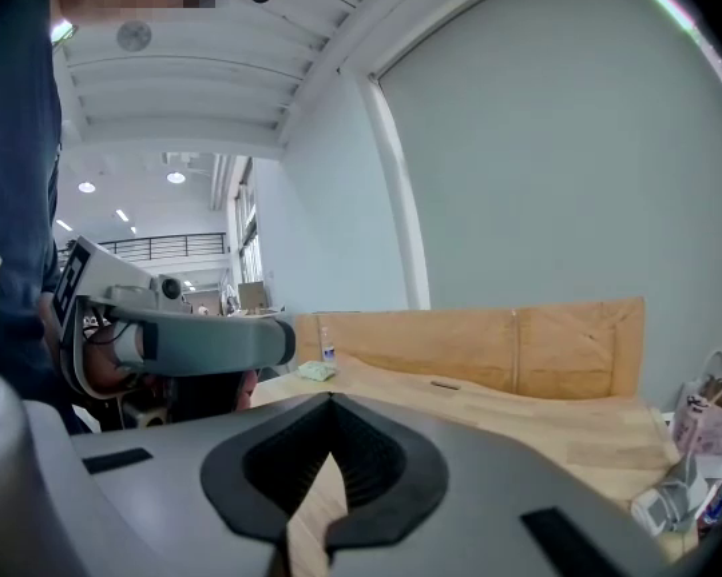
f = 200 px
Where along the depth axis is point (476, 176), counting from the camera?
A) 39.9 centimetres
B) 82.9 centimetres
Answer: B) 82.9 centimetres
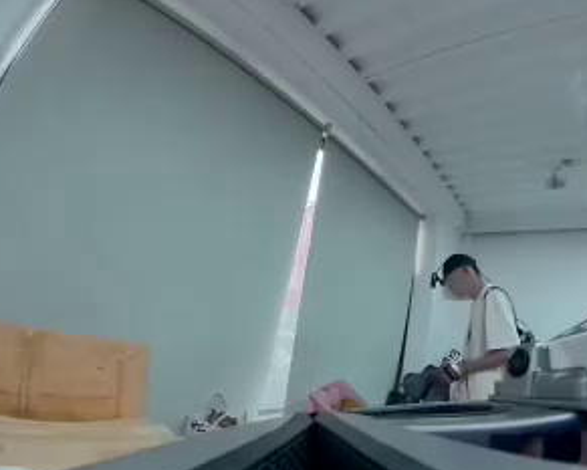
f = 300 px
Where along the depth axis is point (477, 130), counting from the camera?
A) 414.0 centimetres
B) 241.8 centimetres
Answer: B) 241.8 centimetres
